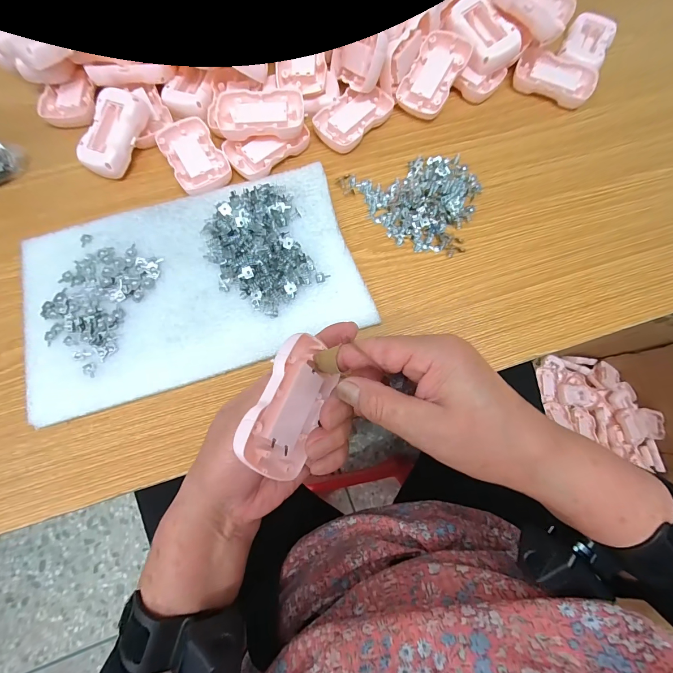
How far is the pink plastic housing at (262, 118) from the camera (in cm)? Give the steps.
Opposite edges: (208, 117), (304, 113)
Real size ≈ 10.1 cm
Size in pixels = √((304 − 208)² + (117 − 113)²) = 96 px
Focal length ≈ 330 px
Distance = focal length × real size / size in pixels = 330 × 10.1 / 96 = 34.7 cm
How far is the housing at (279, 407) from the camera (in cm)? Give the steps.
Opposite edges: (321, 342), (256, 473)
Real size ≈ 9.6 cm
Size in pixels = √((321 − 256)² + (473 − 342)²) = 146 px
Distance = focal length × real size / size in pixels = 330 × 9.6 / 146 = 21.7 cm
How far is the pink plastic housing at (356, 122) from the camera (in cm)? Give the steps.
Opposite edges: (323, 141), (382, 89)
Real size ≈ 8.7 cm
Size in pixels = √((382 − 323)² + (141 − 89)²) = 79 px
Distance = focal length × real size / size in pixels = 330 × 8.7 / 79 = 36.3 cm
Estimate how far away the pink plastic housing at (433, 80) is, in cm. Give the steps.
Opposite edges: (456, 33), (410, 114)
Real size ≈ 10.3 cm
Size in pixels = √((456 − 410)² + (114 − 33)²) = 93 px
Distance = focal length × real size / size in pixels = 330 × 10.3 / 93 = 36.5 cm
